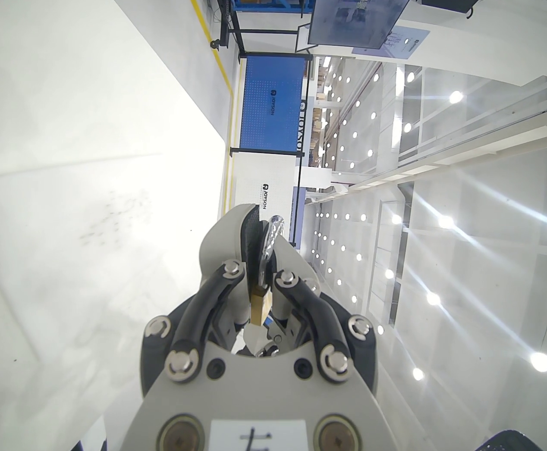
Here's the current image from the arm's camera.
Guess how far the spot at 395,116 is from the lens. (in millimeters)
6835
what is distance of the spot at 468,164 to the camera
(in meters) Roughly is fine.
5.33
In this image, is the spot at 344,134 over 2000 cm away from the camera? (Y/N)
N
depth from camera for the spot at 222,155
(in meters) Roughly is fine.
0.76
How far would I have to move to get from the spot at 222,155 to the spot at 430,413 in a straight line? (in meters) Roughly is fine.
8.74
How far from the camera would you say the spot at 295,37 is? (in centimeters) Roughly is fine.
277
